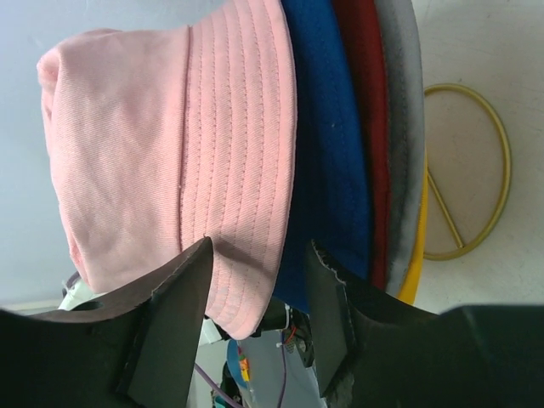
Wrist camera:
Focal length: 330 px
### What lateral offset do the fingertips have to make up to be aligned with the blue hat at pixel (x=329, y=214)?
right by 3.1 centimeters

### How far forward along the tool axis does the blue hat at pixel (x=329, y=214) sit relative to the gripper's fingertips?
about 1.0 centimeters

